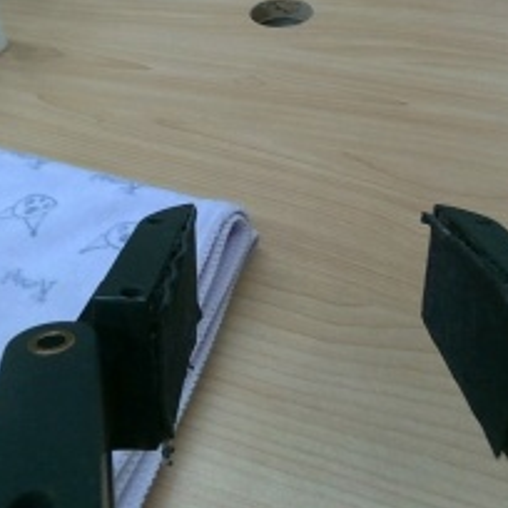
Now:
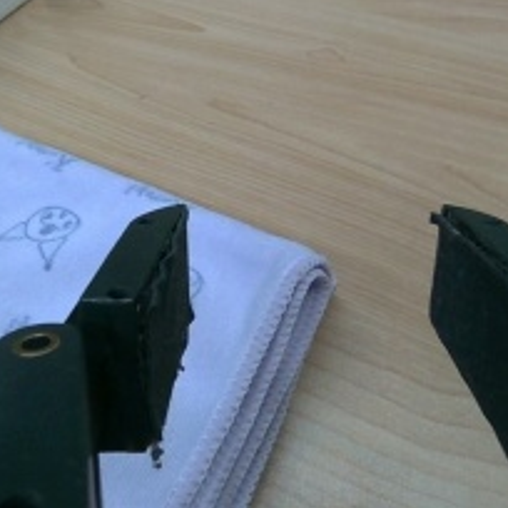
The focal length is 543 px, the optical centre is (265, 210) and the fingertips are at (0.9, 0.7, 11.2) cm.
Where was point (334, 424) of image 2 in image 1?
[261, 335]
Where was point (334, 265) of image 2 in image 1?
[256, 224]
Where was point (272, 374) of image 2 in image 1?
[210, 306]
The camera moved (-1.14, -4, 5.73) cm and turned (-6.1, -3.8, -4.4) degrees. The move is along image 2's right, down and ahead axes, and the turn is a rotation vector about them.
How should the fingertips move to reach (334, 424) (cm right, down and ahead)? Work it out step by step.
In image 1: (261, 335)
Lens distortion: small
Corrected for the turn = (261, 335) rotated by (6.1, 3.8, 4.4) degrees = (290, 276)
Disparity in y = 276 - 424 = -148 px
Pixels from centre = 276 - 210 = 66 px
Depth = (focal length * move down - pixels from centre * move ahead) / disparity = (543 * (-4) - 66 * 5.73) / (-148) = (-2172 - 378.18) / (-148) = -2550.18 / (-148) = 17.2 cm
Right of the camera = (x - centre x) * depth / focal length = (334 - 265) * 17.2 / 543 = 2.2 cm
Down from the camera = (y - centre y) * depth / focal length = (424 - 210) * 17.2 / 543 = 6.8 cm
From the fingertips = (right, down, depth) - fingertips = (2.2, 6.8, 17.2) - (0.9, 0.7, 11.2) = (1.3, 6.1, 6.0) cm
Between the fingers? no
